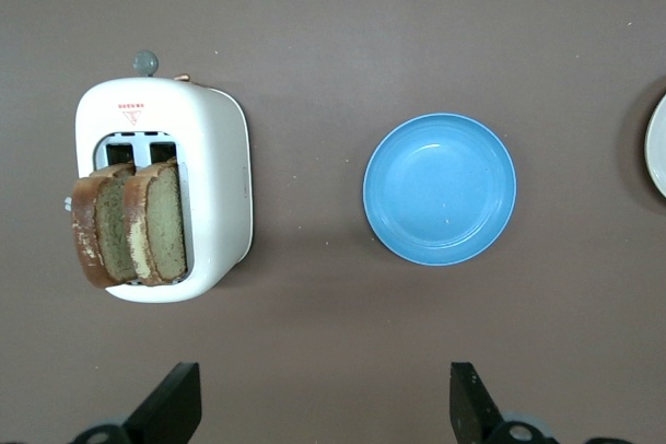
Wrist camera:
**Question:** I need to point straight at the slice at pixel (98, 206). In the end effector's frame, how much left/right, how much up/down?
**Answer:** 0.202 metres to the left and 0.050 metres up

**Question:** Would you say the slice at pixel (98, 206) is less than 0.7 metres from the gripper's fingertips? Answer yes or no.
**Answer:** yes

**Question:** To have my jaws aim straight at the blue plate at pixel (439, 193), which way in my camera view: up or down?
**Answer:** up

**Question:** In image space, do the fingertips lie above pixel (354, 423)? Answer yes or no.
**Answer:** yes

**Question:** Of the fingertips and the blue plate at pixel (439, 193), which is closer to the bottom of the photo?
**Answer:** the fingertips

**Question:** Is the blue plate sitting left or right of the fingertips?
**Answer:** right

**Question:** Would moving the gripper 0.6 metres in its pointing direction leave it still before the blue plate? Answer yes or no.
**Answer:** no

